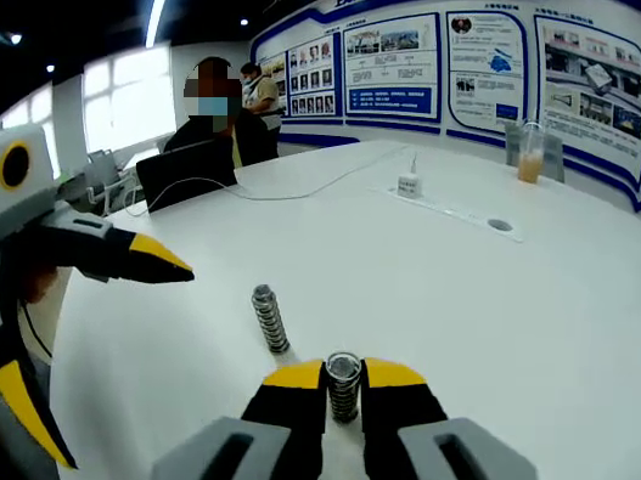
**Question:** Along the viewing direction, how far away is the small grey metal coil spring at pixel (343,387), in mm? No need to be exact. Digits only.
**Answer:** 100

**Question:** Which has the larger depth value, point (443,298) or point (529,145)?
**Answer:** point (529,145)

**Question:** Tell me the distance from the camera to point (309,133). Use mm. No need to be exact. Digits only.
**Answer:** 3340

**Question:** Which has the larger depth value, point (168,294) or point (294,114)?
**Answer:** point (294,114)

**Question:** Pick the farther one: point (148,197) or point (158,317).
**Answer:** point (148,197)

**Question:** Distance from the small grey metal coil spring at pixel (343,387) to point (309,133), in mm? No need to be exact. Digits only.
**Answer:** 3596

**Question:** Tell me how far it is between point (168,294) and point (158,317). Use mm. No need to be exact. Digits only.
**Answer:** 35

